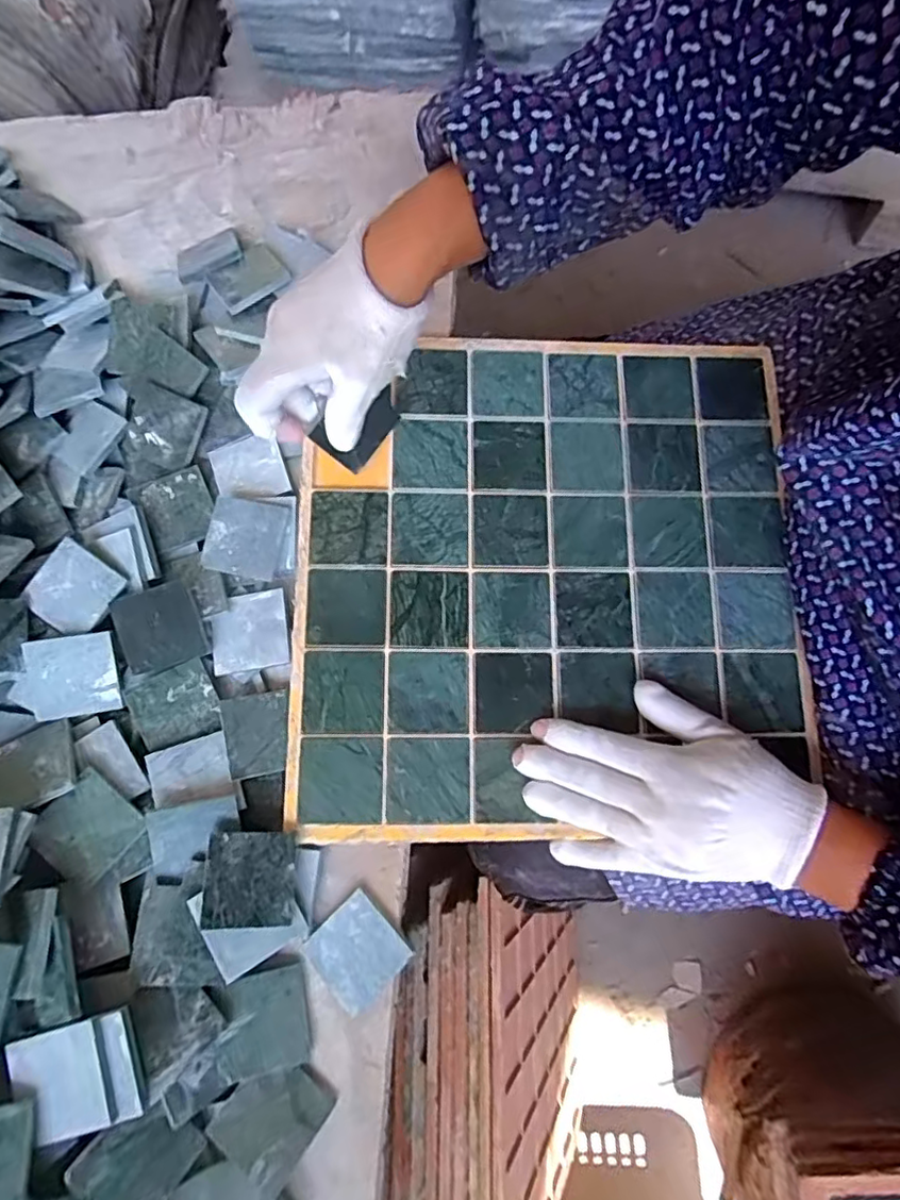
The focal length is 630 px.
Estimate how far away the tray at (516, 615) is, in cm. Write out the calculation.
Endpoints: (292, 635), (799, 635)
Actual size ≈ 32.6 cm
Size in pixels = 799 - 292 = 507 px
Depth = focal length · actual size / size in pixels = 630 · 32.6 / 507 = 40.5 cm
